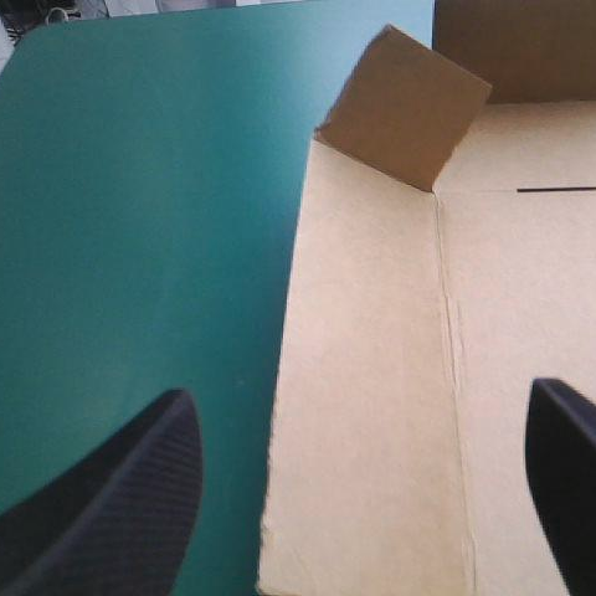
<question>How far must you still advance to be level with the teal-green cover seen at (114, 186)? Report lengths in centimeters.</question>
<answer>Approximately 34.6cm.</answer>
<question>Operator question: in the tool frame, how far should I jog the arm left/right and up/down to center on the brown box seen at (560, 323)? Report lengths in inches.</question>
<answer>Right by 4.6in, then down by 3.3in.</answer>
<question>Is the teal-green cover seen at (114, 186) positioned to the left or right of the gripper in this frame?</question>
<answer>Left.</answer>
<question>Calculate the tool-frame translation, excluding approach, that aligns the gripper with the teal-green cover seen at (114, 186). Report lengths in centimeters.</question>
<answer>Left by 17.6cm, then down by 3.3cm.</answer>
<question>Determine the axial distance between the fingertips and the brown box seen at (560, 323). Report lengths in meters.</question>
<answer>Approximately 0.216m.</answer>
